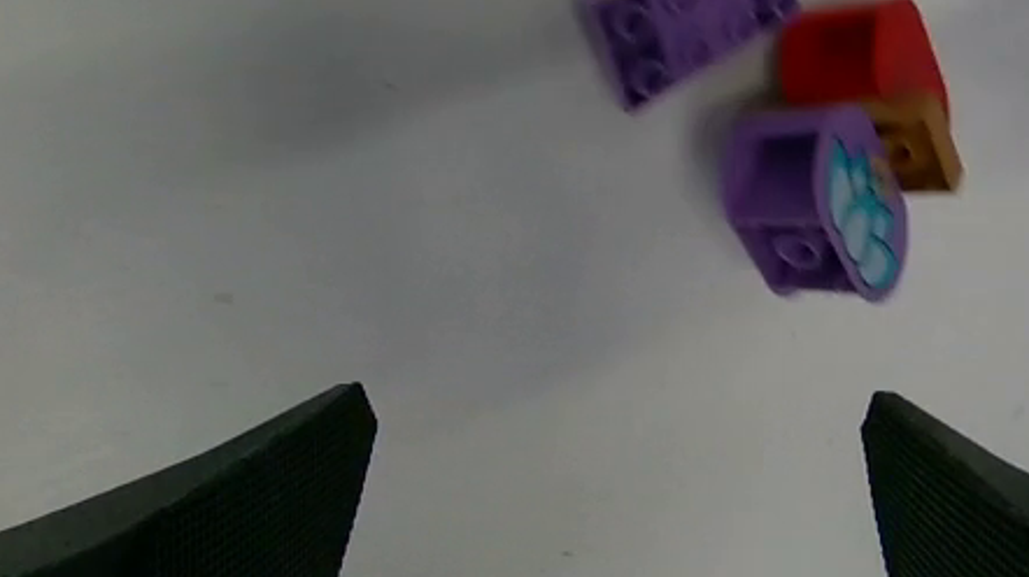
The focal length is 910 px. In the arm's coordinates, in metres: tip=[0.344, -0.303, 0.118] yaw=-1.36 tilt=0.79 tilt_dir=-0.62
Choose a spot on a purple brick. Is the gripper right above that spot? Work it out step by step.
Purple brick: at (669, 19)
Going straight down, the gripper lands at: (376, 234)
Offset right in the picture ≈ 0.075 m
Offset up in the picture ≈ 0.050 m
Picture right, in the arm's axes = (cos(yaw), sin(yaw)) = (cos(-1.36), sin(-1.36)) = (0.209, -0.978)
Picture up, in the arm's axes = (-sin(yaw), cos(yaw)) = (0.978, 0.209)
Move = offset right × picture right + offset up × picture up = 0.075 × (0.209, -0.978) + 0.050 × (0.978, 0.209) = (0.065, -0.063) m
Goal = tip + move = (0.344, -0.303) + (0.065, -0.063) = (0.409, -0.366) m
Length of the move = √(0.065² + (-0.063)²) = 0.091 m
Lined up (within 0.02 m)? 0.091 ≥ 0.02, so no
